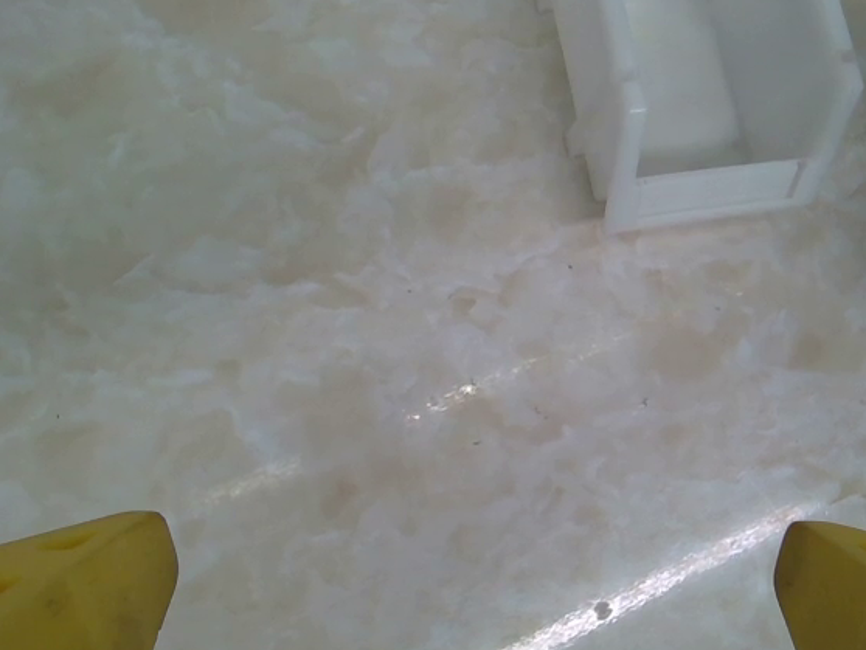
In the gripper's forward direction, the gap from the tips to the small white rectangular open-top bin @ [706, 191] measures 24.2 cm.
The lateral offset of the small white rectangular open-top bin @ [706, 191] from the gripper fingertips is 11.8 cm to the right.
